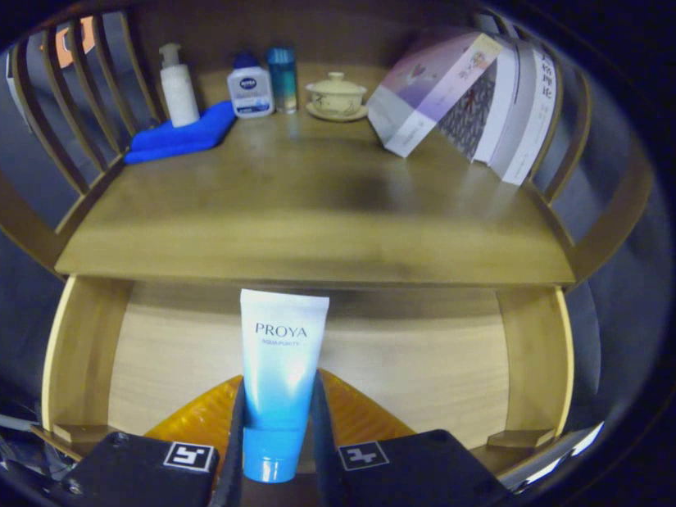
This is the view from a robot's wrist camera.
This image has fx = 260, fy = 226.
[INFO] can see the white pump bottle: Yes
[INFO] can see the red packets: No
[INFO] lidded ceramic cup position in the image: (336, 97)
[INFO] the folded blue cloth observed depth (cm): 25.9
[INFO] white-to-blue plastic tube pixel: (279, 375)
